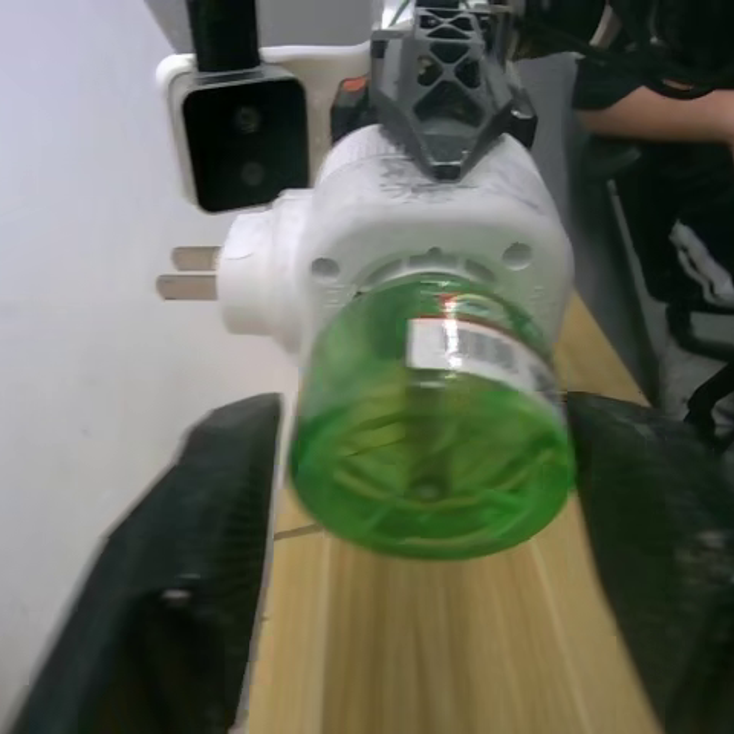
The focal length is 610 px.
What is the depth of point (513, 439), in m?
0.09
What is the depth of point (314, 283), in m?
0.11
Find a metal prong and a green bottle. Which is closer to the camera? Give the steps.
Metal prong: at (173, 286), depth ≈ 14.4 cm
Green bottle: at (430, 451), depth ≈ 8.5 cm
Depths: 8.5 < 14.4
Answer: green bottle
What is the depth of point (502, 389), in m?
0.09
